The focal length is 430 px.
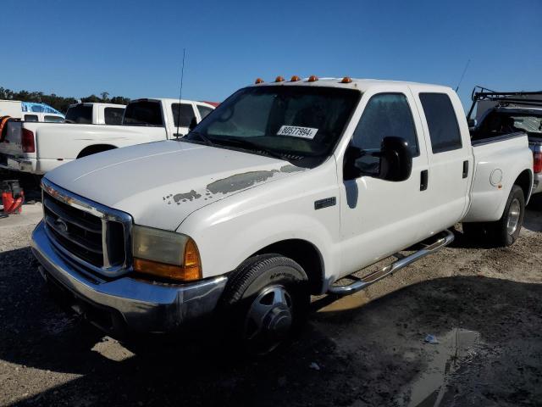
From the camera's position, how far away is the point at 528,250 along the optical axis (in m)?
5.46

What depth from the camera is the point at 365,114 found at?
3.29 metres

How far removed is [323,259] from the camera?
9.75ft

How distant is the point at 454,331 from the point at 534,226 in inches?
168

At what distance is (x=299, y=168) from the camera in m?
2.90

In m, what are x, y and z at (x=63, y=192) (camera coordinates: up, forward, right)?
(0.07, 2.75, -1.32)

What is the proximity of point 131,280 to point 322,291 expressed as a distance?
1.36 meters

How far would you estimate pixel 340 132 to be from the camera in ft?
10.2

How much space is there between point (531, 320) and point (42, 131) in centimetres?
704

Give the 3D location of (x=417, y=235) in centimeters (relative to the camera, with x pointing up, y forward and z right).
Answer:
(-29, 392, 133)

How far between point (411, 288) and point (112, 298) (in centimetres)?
301

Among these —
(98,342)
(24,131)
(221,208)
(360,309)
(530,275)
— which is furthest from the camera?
(24,131)

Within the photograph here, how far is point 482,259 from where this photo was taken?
507 centimetres

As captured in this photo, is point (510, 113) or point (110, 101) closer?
point (510, 113)

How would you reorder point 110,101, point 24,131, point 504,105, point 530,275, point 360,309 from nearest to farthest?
1. point 360,309
2. point 530,275
3. point 24,131
4. point 504,105
5. point 110,101

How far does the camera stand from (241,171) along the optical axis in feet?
9.18

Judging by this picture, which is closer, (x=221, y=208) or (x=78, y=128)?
(x=221, y=208)

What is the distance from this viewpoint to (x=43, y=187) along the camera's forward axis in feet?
10.3

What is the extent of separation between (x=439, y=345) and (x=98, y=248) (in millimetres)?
2519

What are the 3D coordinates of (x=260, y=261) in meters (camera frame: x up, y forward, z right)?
(-0.35, 2.59, -0.06)

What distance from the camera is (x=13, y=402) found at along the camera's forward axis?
8.20 ft

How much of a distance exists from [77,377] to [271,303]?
1312 mm

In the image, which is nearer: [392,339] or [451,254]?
[392,339]
